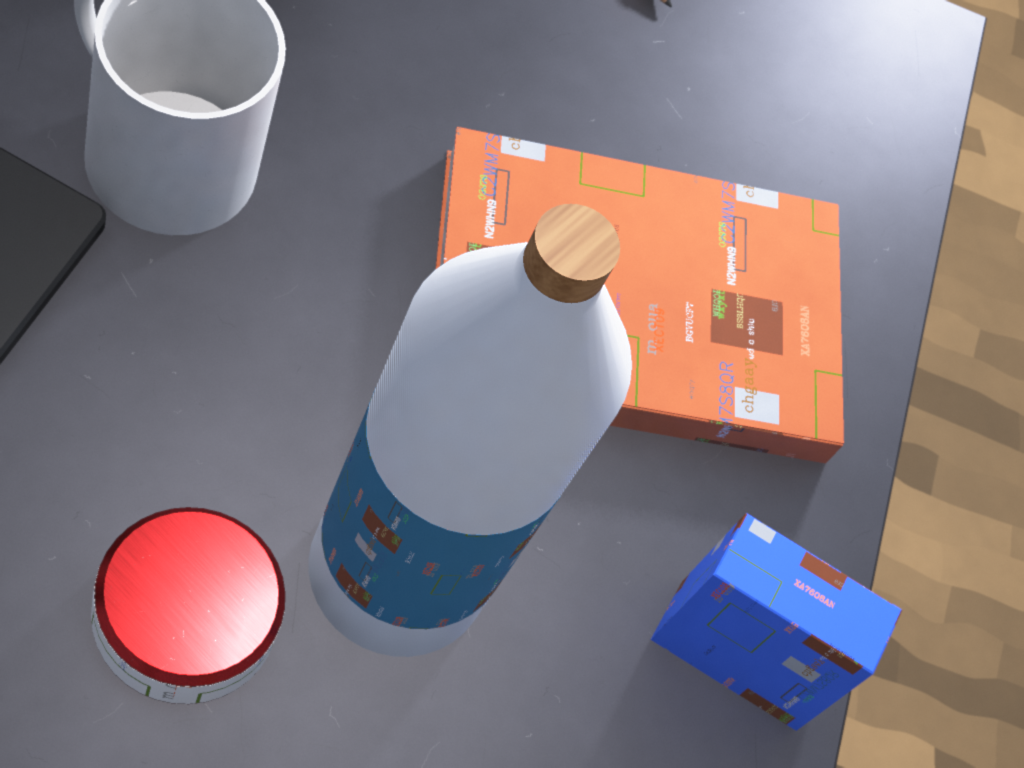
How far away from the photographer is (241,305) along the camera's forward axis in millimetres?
931

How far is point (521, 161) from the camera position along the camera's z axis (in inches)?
38.80

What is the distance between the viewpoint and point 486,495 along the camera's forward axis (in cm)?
70.1

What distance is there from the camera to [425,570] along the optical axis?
77.2 cm

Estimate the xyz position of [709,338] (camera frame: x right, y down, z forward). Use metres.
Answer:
(0.104, -0.024, 0.965)

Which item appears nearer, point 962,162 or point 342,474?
point 342,474

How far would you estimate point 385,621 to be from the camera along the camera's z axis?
831mm

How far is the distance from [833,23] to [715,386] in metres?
0.29

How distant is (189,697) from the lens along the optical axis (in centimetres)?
82.0

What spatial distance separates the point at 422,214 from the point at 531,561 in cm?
20.2

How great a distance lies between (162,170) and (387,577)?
239mm

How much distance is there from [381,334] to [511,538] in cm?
22.3

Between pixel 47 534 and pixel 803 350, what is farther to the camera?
pixel 803 350

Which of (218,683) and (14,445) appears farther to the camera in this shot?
(14,445)

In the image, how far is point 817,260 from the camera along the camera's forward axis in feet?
3.30

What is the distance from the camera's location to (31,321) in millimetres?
893

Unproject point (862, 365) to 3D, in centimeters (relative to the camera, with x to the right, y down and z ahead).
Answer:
(19.3, -1.0, 101.1)
